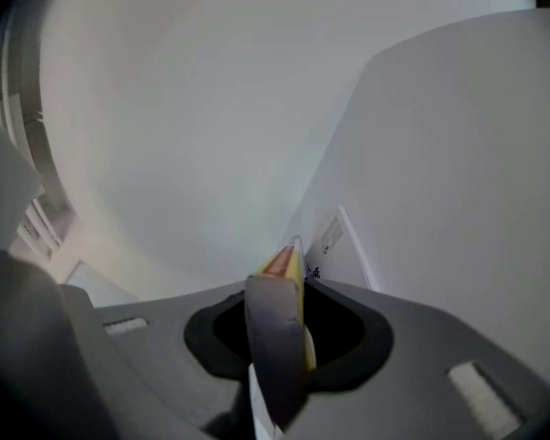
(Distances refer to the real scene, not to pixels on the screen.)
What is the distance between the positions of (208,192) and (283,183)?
26.3 centimetres

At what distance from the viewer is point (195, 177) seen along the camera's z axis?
460 millimetres

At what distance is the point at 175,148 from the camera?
39.0cm

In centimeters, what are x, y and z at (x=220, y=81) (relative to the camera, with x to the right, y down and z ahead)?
(-13.6, -32.1, 26.4)

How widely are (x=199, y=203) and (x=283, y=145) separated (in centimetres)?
37.3

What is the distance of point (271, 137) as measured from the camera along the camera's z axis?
352 millimetres

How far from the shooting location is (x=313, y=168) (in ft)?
1.297

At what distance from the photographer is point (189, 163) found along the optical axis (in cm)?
42.5

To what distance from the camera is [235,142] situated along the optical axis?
0.371 meters

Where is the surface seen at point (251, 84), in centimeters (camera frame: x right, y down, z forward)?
(-6.0, -30.6, 26.6)

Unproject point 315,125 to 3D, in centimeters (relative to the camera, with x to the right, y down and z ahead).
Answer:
(9.6, -22.9, 31.6)

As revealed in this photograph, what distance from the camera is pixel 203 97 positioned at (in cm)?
29.1

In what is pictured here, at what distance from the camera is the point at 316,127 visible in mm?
319

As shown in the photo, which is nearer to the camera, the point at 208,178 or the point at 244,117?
the point at 244,117

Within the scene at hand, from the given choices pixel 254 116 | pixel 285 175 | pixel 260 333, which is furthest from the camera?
pixel 285 175

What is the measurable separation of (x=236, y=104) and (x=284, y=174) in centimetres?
22.6

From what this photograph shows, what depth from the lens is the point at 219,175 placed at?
449 millimetres

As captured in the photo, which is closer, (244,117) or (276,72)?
(276,72)

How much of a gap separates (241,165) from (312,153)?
0.205 m

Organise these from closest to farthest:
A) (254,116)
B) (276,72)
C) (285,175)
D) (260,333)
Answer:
1. (260,333)
2. (276,72)
3. (254,116)
4. (285,175)

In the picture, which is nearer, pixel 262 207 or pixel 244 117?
pixel 244 117

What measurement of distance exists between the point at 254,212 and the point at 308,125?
0.337 m

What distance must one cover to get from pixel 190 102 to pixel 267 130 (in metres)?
0.222
